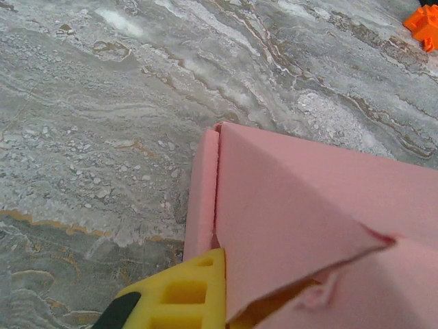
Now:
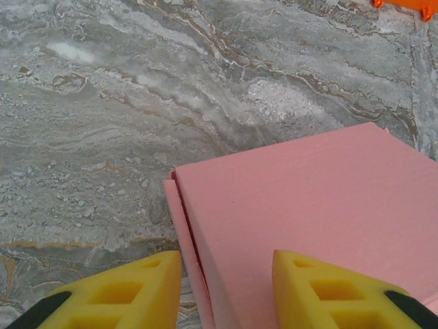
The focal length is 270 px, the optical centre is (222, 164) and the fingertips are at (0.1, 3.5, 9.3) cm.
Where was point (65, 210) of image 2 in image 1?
[76, 184]
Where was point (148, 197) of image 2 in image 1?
[176, 189]
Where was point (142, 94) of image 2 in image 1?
[186, 78]
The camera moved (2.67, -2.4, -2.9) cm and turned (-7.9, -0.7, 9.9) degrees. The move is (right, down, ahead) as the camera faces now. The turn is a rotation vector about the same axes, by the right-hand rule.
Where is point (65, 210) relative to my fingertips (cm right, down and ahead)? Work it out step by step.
In image 1: (76, 184)
Lens distortion: small
With the camera's turn undone = (76, 184) rotated by (7.9, 0.7, -9.9) degrees = (84, 171)
Disparity in y = 171 - 210 = -39 px
Pixels from centre = 171 - 164 = 7 px
Depth = (focal length · move down - pixels from centre · move ahead) / disparity = (270 · (-2.4) - 7 · (-2.9)) / (-39) = (-648 - (-20.3)) / (-39) = -627.7 / (-39) = 16.1 cm
Right of the camera = (x - centre x) · depth / focal length = (65 - 222) · 16.1 / 270 = -9.4 cm
Down from the camera = (y - centre y) · depth / focal length = (210 - 164) · 16.1 / 270 = 2.7 cm
Offset = (right, down, depth) - fingertips = (-9.4, 2.7, 16.1) - (0.1, 3.5, 9.3) = (-9.5, -0.8, 6.8) cm
Between the fingers? no
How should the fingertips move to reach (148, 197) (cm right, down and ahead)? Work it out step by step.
In image 1: (176, 189)
Lens distortion: small
With the camera's turn undone = (176, 189) rotated by (7.9, 0.7, -9.9) degrees = (181, 159)
Disparity in y = 159 - 197 = -38 px
Pixels from centre = 159 - 164 = -5 px
Depth = (focal length · move down - pixels from centre · move ahead) / disparity = (270 · (-2.4) - (-5) · (-2.9)) / (-38) = (-648 - 14.5) / (-38) = -662.5 / (-38) = 17.4 cm
Right of the camera = (x - centre x) · depth / focal length = (148 - 222) · 17.4 / 270 = -4.8 cm
Down from the camera = (y - centre y) · depth / focal length = (197 - 164) · 17.4 / 270 = 2.1 cm
Offset = (right, down, depth) - fingertips = (-4.8, 2.1, 17.4) - (0.1, 3.5, 9.3) = (-4.9, -1.4, 8.1) cm
Between the fingers? no
